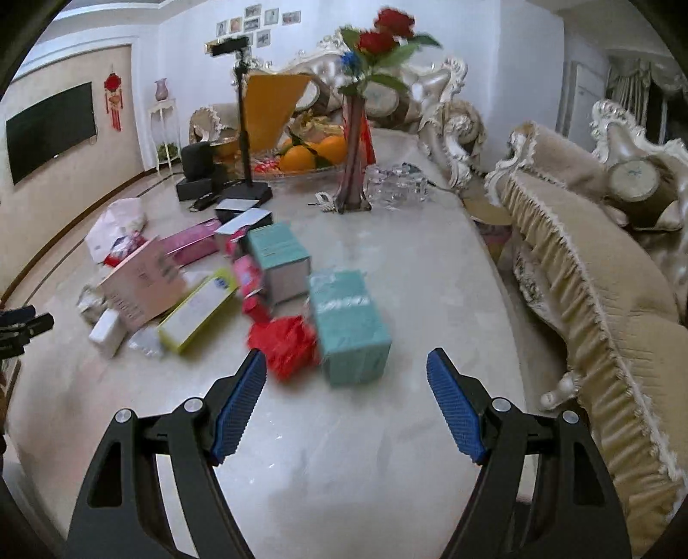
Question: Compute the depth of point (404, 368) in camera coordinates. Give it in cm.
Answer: 21.3 cm

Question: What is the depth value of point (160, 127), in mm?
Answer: 2321 mm

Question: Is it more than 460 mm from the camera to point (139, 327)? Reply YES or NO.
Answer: NO

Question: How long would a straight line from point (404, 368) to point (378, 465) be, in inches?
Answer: 3.4 in

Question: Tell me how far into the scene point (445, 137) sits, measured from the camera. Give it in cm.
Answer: 107.7 cm

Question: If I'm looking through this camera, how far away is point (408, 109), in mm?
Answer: 1378 mm

